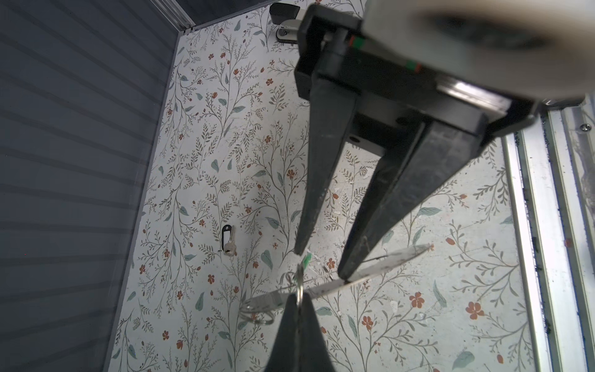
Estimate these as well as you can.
Guess how far pixel <275, 349> is from the lens. (Unit: cm) Just the number.
Answer: 6.4
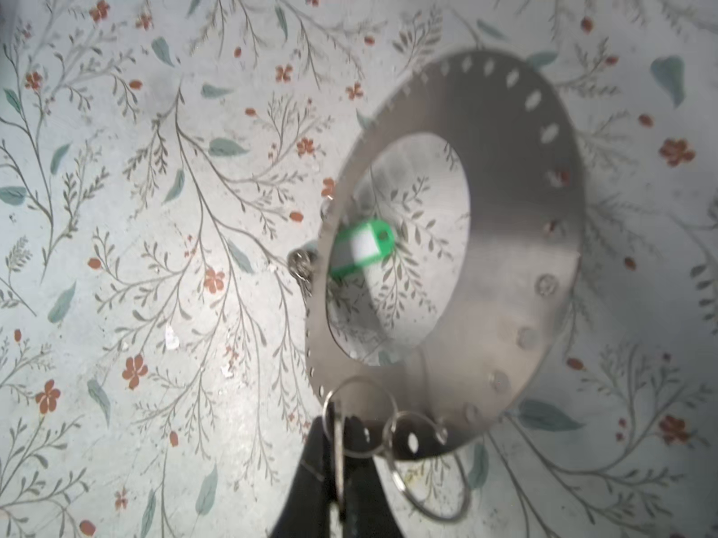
Guess how far pixel <130, 423> is from the lens. (Unit: cm) Just the number.
Answer: 18.2
